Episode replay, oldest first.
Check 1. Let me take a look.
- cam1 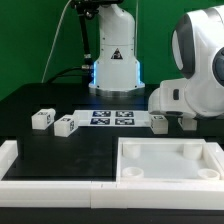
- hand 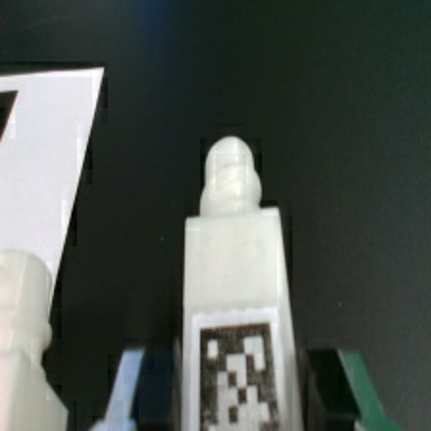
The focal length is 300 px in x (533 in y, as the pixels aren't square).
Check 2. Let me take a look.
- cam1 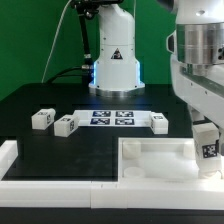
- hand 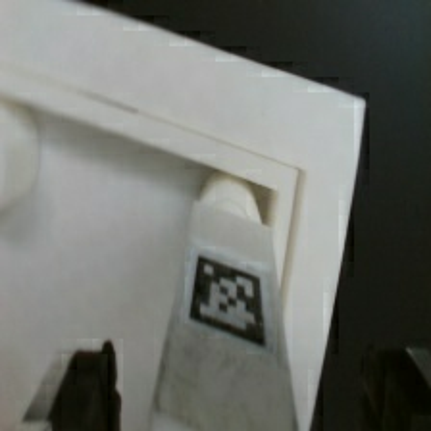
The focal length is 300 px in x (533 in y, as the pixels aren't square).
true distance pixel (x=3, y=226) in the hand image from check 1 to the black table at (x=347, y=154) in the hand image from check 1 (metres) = 0.166
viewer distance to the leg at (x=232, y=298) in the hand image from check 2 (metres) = 0.090
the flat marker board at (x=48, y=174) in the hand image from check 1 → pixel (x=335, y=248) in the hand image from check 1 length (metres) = 0.140
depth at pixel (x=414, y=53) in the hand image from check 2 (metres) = 0.147
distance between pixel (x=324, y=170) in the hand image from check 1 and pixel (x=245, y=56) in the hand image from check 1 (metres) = 0.063
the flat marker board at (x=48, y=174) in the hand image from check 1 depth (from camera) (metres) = 0.155
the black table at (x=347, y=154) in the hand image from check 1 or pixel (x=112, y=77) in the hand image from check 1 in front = black table at (x=347, y=154) in the hand image from check 1
